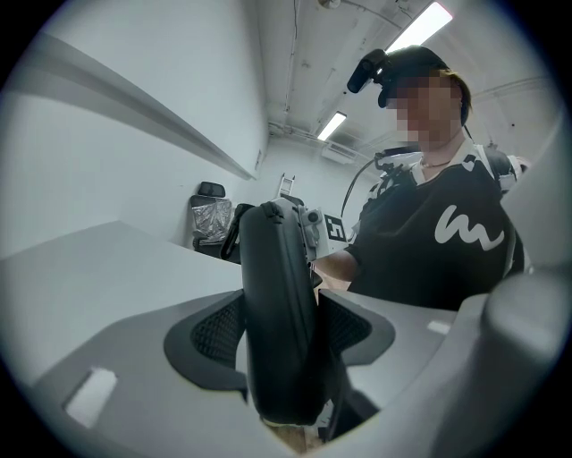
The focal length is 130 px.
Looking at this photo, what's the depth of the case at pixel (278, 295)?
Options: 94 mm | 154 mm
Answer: 94 mm
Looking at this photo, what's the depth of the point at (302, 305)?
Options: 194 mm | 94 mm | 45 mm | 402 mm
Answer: 94 mm
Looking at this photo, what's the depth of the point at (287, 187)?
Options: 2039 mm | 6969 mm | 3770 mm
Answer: 3770 mm
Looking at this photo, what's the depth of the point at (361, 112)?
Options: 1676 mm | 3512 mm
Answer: 1676 mm
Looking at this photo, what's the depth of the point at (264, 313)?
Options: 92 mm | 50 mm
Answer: 92 mm
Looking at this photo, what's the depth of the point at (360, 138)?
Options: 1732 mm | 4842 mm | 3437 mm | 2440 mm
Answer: 2440 mm
